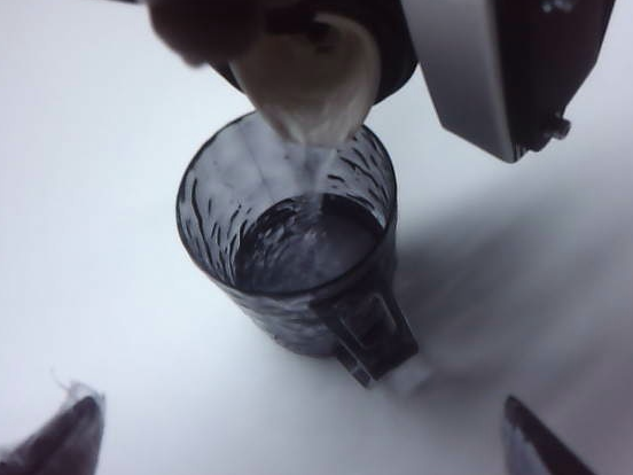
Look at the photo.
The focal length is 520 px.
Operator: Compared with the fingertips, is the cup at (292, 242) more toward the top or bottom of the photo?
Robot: Top.
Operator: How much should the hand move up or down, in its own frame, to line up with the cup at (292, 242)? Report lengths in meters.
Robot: Down 0.060 meters.
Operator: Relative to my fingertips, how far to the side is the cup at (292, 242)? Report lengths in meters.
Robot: Left 0.019 meters.
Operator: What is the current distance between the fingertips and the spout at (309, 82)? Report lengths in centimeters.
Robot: About 8.1 centimeters.
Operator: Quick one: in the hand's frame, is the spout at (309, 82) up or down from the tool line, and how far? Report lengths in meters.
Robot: Up 0.042 meters.
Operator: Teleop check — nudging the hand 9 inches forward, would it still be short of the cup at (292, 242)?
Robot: No.
